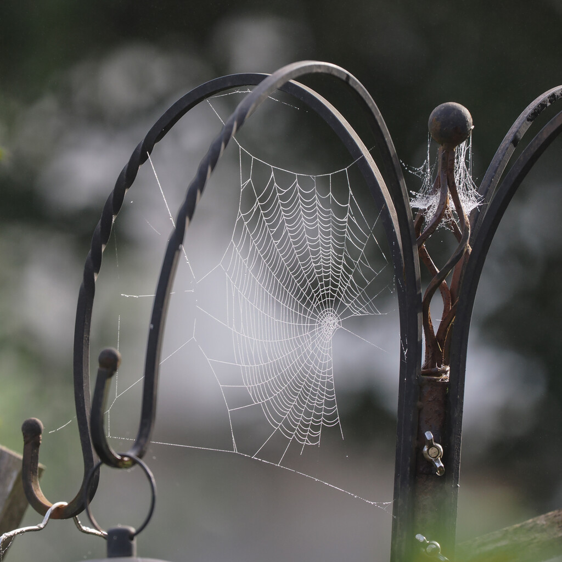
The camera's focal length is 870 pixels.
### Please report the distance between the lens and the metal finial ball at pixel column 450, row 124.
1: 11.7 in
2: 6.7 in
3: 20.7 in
3: 20.7 in

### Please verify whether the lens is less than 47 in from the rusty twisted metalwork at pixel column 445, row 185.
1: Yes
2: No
1: Yes

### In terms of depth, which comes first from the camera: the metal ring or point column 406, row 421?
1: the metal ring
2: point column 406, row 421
1: the metal ring

